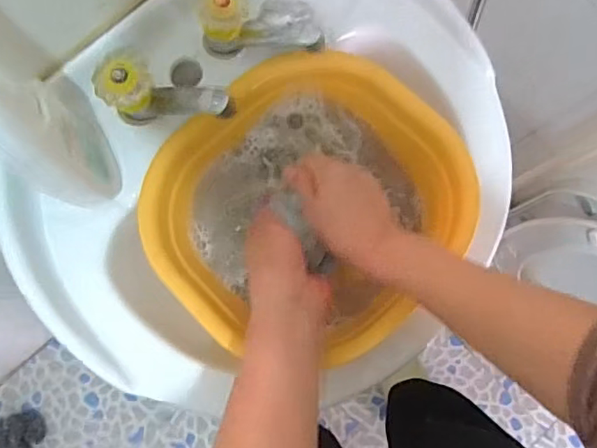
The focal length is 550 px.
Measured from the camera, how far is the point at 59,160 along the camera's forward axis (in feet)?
1.325

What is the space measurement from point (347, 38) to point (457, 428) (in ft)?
2.704

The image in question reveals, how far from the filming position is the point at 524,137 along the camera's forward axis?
982 mm

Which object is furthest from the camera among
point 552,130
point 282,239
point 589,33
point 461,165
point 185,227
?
point 552,130

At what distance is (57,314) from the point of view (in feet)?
1.609

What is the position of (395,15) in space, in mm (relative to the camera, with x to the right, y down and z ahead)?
(94, -202, 528)

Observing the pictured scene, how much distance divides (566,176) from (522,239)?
14.5cm

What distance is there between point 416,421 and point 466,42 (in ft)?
2.662

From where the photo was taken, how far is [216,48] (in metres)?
0.529

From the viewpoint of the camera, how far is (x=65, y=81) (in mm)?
493

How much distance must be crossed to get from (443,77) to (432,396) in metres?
0.753

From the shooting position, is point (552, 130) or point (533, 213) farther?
point (533, 213)

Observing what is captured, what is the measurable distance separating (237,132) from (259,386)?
0.276 metres

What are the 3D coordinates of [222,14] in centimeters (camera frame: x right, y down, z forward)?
(-6.5, -18.0, 47.4)

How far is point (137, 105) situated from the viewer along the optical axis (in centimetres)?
47.1

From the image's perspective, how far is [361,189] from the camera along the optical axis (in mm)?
425

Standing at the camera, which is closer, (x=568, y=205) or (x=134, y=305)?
(x=134, y=305)

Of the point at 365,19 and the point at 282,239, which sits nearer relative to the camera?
the point at 282,239

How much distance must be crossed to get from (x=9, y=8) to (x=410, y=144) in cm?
34.9

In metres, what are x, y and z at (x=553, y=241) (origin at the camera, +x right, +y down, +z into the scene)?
(0.455, 0.030, 0.964)

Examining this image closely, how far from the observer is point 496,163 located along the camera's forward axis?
527mm

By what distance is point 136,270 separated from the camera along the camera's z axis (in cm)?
50.6

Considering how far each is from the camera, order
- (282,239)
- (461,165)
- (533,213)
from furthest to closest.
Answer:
(533,213), (461,165), (282,239)
